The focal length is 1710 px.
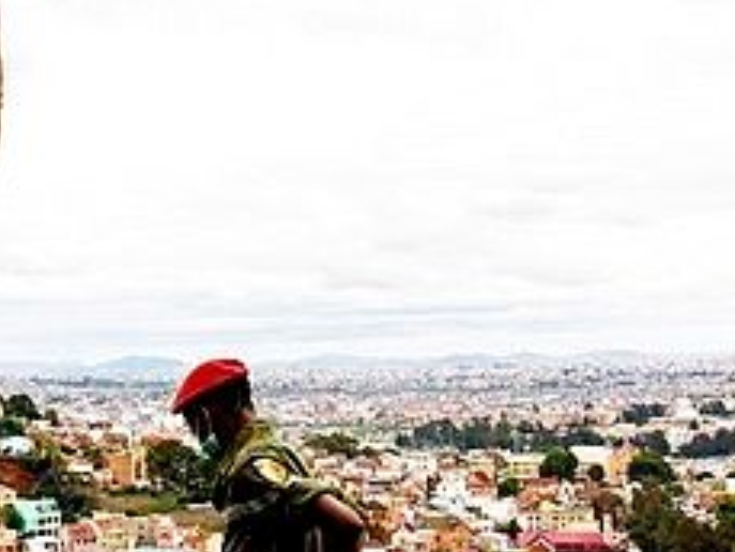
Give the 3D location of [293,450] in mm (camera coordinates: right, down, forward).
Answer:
(-139, 325, 3199)

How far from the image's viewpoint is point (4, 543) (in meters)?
65.4

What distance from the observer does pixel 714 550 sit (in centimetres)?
5506

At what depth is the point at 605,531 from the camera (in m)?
77.6

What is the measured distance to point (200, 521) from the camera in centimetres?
7917

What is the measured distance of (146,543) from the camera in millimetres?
69122

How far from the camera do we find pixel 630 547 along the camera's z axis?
69.6 meters

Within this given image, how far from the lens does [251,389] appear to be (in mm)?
3332

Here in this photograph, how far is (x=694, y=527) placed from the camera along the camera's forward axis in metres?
60.2

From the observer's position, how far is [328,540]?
312 cm

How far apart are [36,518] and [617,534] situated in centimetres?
2484

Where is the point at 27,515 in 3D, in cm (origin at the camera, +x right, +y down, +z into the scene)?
(-1451, 1026, 7231)

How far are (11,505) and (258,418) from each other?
71.8m

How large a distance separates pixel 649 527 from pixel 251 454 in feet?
218

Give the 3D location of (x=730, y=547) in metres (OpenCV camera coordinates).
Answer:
(10.50, 7.91, 52.47)
